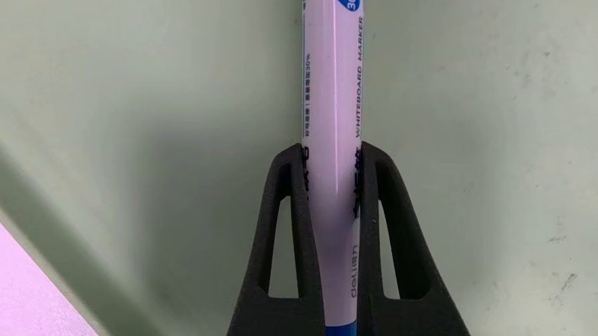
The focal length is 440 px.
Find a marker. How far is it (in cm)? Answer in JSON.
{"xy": [333, 101], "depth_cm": 10.4}
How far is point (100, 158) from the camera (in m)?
0.13
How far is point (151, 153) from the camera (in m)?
0.13
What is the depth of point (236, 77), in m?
0.13
